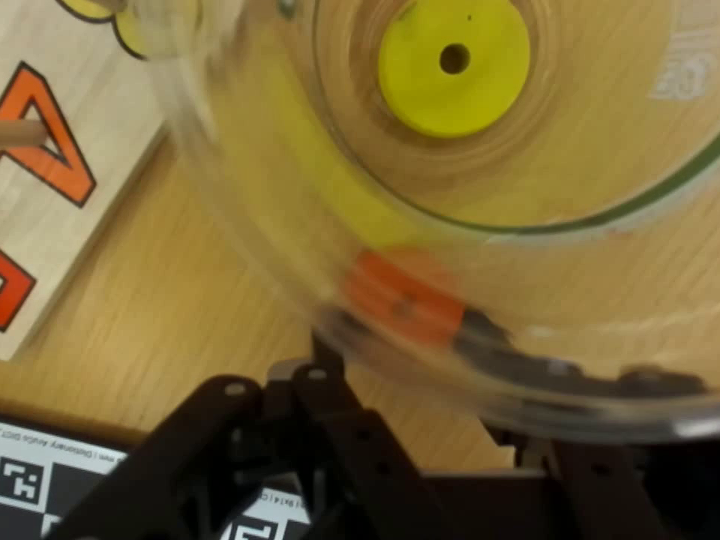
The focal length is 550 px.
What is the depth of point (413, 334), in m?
0.165
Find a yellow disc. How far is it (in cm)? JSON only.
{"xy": [469, 91], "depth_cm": 13.9}
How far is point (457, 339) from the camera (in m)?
0.164
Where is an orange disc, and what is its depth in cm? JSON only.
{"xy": [406, 289], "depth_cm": 16.4}
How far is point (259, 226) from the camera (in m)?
0.161
